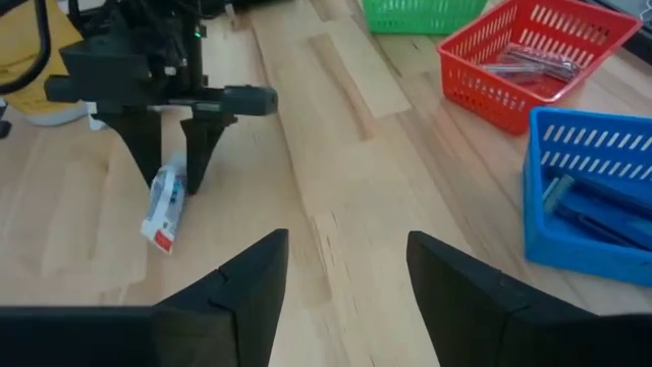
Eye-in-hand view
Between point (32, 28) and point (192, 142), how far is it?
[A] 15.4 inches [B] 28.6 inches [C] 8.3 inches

[C] 8.3 inches

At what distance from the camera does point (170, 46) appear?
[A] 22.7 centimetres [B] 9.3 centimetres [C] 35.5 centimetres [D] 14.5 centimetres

[A] 22.7 centimetres

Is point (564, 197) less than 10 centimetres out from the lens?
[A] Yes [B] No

[B] No

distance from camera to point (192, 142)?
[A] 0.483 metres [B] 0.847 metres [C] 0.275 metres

[C] 0.275 metres

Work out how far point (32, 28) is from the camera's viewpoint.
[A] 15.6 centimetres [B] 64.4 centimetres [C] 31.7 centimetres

[C] 31.7 centimetres

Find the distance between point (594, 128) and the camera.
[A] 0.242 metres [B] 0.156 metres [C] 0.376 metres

[A] 0.242 metres

